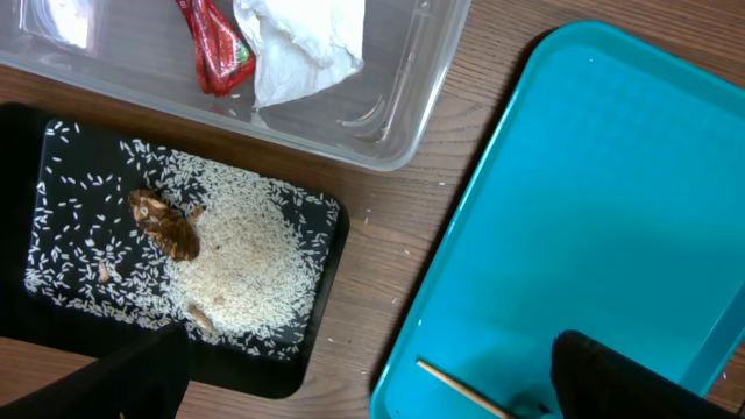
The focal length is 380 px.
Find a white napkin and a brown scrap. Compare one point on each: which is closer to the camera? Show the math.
White napkin: pixel (303, 42), depth ≈ 26.6 cm
Brown scrap: pixel (162, 224), depth ≈ 30.5 cm
Depths: 26.6 < 30.5
Closer: white napkin
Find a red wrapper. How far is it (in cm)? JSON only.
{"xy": [214, 47], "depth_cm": 27.2}
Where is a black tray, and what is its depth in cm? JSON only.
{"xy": [333, 221], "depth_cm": 32.9}
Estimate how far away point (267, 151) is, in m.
0.317
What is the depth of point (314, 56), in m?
0.272
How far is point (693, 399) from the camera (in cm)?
6.1
